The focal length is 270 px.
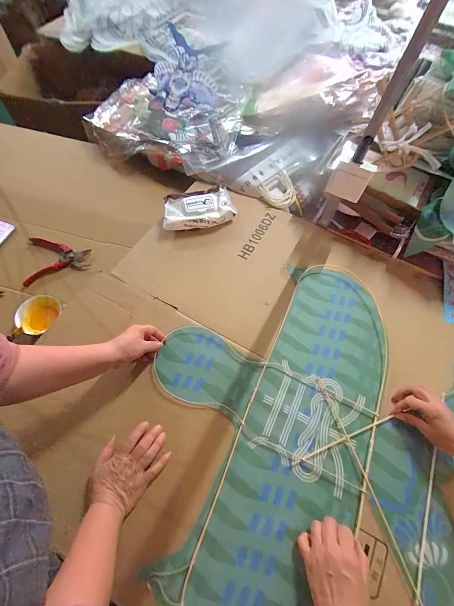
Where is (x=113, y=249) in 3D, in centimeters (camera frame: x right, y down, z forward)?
(-35.8, -16.9, 83.7)

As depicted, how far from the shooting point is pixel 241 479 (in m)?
0.492

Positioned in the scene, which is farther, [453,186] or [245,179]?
[245,179]

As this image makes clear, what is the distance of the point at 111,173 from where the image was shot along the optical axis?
3.443ft

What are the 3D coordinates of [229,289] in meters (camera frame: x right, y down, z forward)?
(0.008, -0.035, 0.689)

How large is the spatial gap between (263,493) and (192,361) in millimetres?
277

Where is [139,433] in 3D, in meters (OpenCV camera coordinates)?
(-0.170, 0.252, 0.515)

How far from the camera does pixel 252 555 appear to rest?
1.427 ft

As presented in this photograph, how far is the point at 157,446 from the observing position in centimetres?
50.8

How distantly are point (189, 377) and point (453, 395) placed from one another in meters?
0.584

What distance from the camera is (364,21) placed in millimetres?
1536

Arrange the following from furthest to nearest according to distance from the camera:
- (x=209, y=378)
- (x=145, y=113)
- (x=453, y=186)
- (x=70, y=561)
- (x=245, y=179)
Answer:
(x=145, y=113) → (x=245, y=179) → (x=453, y=186) → (x=209, y=378) → (x=70, y=561)

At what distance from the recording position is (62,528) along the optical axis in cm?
46.5

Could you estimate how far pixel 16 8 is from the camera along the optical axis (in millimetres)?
1527

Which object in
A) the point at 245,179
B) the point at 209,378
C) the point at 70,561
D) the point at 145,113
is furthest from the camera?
the point at 145,113

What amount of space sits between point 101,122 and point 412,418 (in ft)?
4.299

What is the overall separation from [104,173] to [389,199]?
3.289ft

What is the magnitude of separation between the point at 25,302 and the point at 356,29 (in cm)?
227.0

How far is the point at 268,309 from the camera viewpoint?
662 millimetres

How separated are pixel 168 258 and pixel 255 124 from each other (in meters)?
0.623

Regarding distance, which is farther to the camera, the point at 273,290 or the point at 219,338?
the point at 273,290

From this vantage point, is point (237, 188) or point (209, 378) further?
point (237, 188)

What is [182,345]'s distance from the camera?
60.3 centimetres
